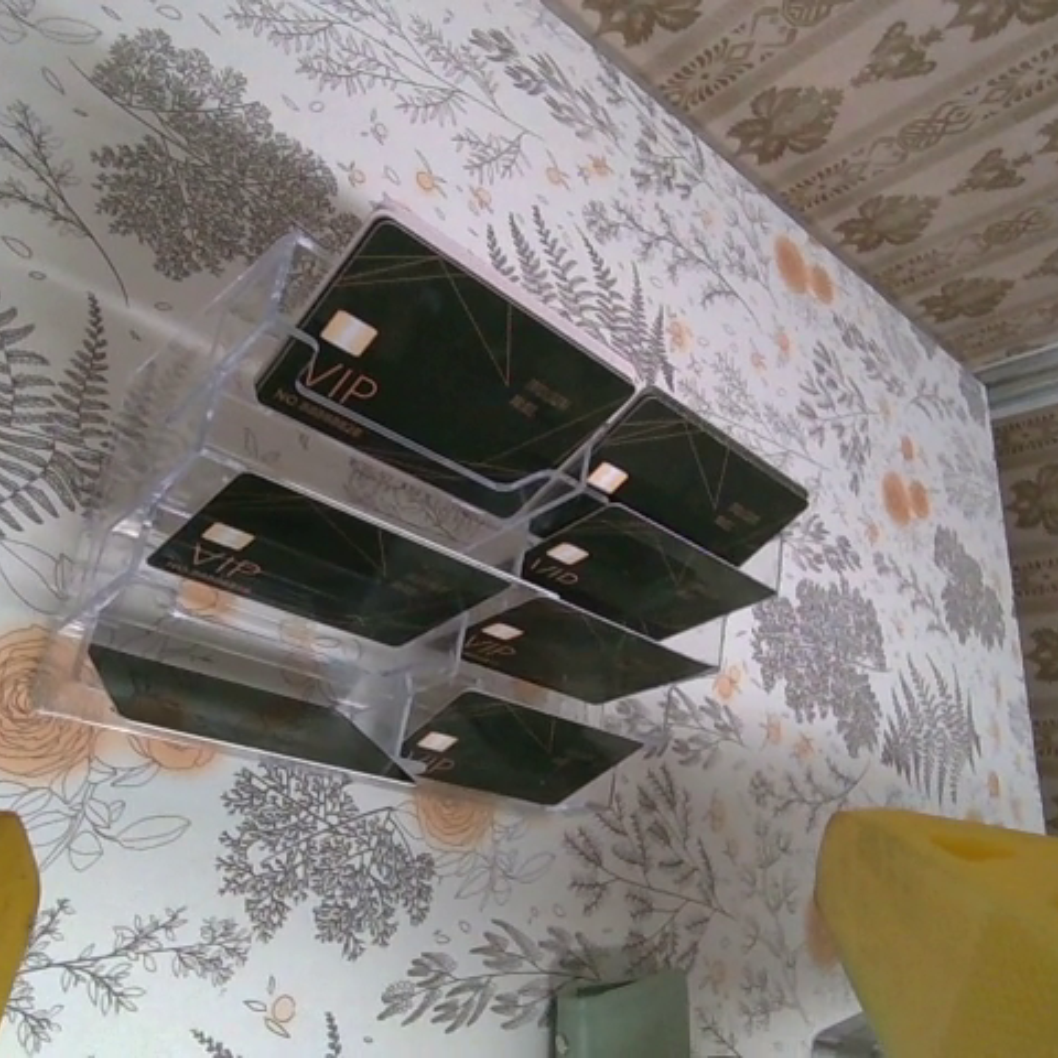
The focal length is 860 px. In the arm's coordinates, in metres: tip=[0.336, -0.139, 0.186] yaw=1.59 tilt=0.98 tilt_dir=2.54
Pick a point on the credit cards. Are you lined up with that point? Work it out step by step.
Credit cards: at (435, 364)
Spot straight below the gripper: (22, 814)
Error right in the image ≈ 0.057 m
Error up in the image ≈ 0.105 m
Image right, in the arm's axes = (cos(yaw), sin(yaw)) = (cos(1.59), sin(1.59)) = (-0.019, 1.000)
Image up, in the arm's axes = (-sin(yaw), cos(yaw)) = (-1.000, -0.019)
Move = error right * image right + error up * image up = 0.057 * (-0.019, 1.000) + 0.105 * (-1.000, -0.019) = (-0.106, 0.055) m
New position = tip + move = (0.336, -0.139) + (-0.106, 0.055) = (0.230, -0.084) m
Distance to move = sqrt((-0.106)^2 + 0.055^2) = 0.119 m
Lined up (within 0.02 m)? 0.119 >= 0.02, so no
